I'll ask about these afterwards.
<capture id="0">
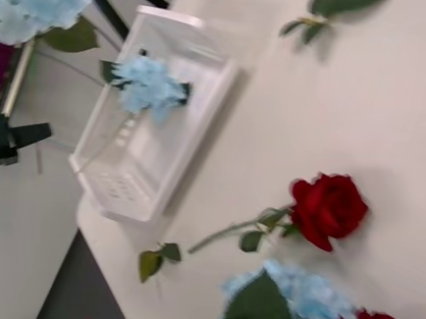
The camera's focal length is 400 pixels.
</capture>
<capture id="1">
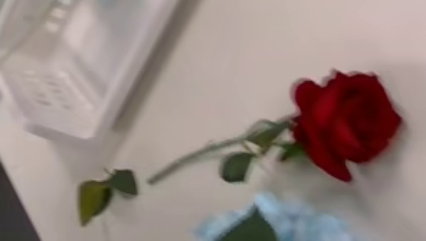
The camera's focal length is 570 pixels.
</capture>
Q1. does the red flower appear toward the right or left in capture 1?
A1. Right

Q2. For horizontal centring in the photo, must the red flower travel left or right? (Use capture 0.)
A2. Left

